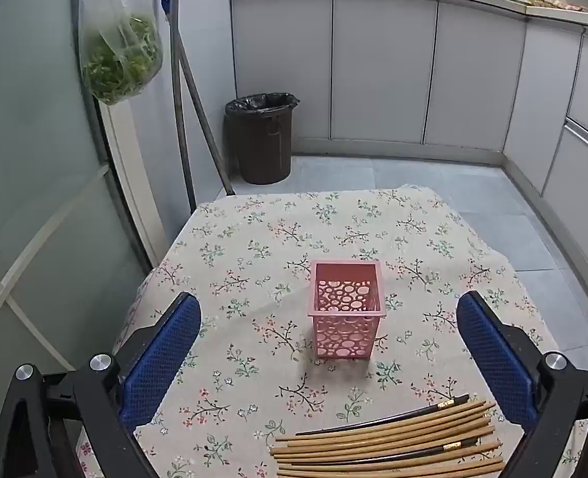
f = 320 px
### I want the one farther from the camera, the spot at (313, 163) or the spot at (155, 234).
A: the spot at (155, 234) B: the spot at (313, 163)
B: the spot at (313, 163)

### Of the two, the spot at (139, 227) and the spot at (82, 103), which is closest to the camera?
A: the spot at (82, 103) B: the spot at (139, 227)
A: the spot at (82, 103)

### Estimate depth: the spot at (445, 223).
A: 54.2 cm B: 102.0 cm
A: 54.2 cm

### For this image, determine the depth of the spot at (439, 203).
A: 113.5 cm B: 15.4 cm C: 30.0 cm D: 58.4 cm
D: 58.4 cm

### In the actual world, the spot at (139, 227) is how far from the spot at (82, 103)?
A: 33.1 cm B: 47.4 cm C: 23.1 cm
C: 23.1 cm

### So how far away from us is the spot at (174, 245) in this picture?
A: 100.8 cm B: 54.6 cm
B: 54.6 cm

